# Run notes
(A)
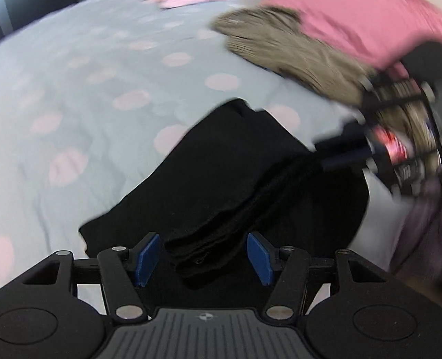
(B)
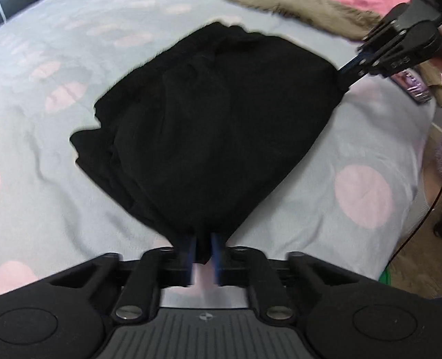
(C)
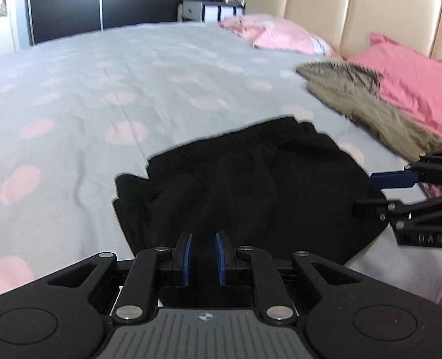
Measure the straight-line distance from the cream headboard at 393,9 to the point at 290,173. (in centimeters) 102.3
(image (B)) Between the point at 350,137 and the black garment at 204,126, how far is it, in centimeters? 17.2
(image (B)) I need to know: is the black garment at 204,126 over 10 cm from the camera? yes
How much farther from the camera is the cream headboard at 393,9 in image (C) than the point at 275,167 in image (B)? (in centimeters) 49.8
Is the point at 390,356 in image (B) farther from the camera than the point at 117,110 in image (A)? no
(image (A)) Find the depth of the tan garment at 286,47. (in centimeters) 55.0
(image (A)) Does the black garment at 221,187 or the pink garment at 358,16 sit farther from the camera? pink garment
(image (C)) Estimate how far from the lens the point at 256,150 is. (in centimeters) 27.3
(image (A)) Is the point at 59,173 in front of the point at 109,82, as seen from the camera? yes
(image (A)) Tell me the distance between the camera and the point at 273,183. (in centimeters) 21.4
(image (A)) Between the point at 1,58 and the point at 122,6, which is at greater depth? point at 122,6
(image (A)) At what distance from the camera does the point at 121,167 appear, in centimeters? 34.2
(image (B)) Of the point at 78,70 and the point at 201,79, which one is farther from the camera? point at 78,70
